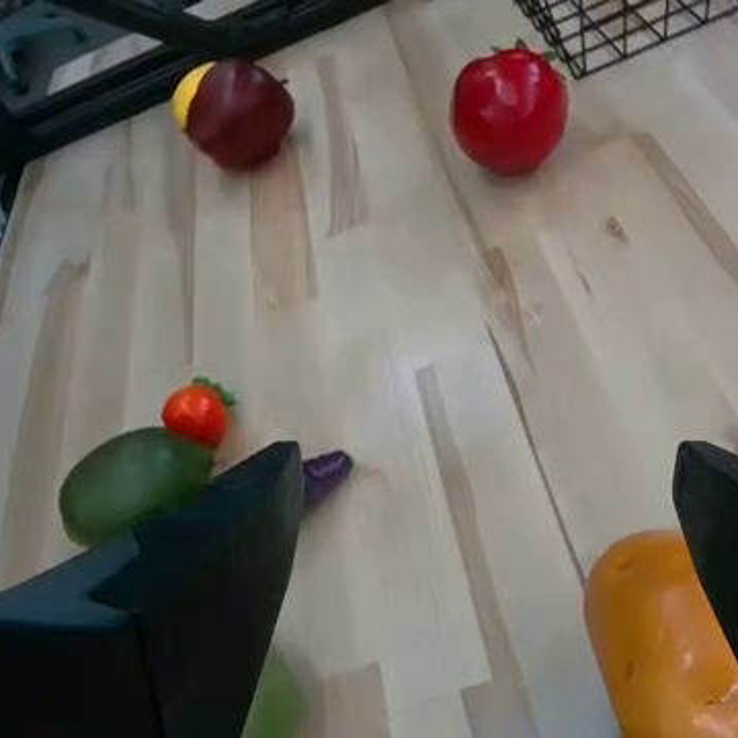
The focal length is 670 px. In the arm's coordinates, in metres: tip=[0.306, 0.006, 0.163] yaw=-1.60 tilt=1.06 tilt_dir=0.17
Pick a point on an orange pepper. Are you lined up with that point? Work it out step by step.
Orange pepper: at (671, 636)
Where the gripper would land if lowered vertically: (611, 666)
Offset right in the image ≈ 0.019 m
Offset up in the image ≈ 0.005 m
Image right, in the arm's axes = (cos(yaw), sin(yaw)) = (cos(-1.60), sin(-1.60)) = (-0.029, -1.000)
Image up, in the arm's axes = (-sin(yaw), cos(yaw)) = (1.000, -0.029)
Move = offset right * image right + offset up * image up = 0.019 * (-0.029, -1.000) + 0.005 * (1.000, -0.029) = (0.004, -0.019) m
Goal = tip + move = (0.306, 0.006) + (0.004, -0.019) = (0.310, -0.013) m
Length of the move = sqrt(0.004^2 + (-0.019)^2) = 0.019 m
Lined up (within 0.02 m)? 0.019 < 0.02, so yes
